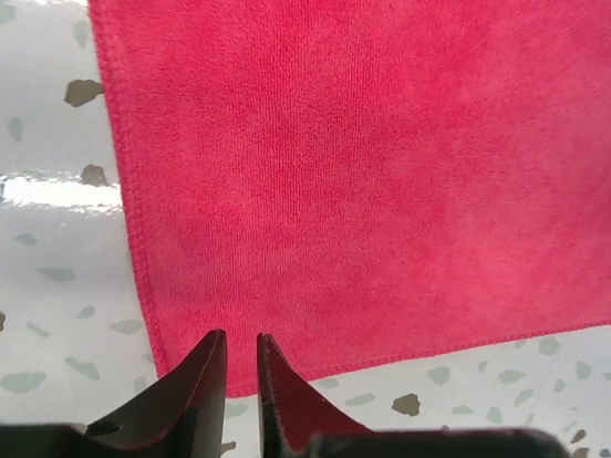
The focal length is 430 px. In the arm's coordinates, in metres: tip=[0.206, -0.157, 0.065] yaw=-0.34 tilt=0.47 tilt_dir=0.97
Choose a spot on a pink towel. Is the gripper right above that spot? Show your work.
Pink towel: at (365, 181)
Where the gripper would land: (229, 280)
Offset right in the picture ≈ 0.058 m
Offset up in the picture ≈ 0.045 m
Picture right, in the arm's axes = (cos(yaw), sin(yaw)) = (cos(-0.34), sin(-0.34)) = (0.943, -0.333)
Picture up, in the arm's axes = (-sin(yaw), cos(yaw)) = (0.333, 0.943)
Move = offset right * picture right + offset up * picture up = 0.058 * (0.943, -0.333) + 0.045 * (0.333, 0.943) = (0.070, 0.023) m
Goal = tip + move = (0.206, -0.157) + (0.070, 0.023) = (0.276, -0.134) m
Length of the move = sqrt(0.070^2 + 0.023^2) = 0.074 m
Lined up (within 0.02 m)? 0.074 >= 0.02, so no
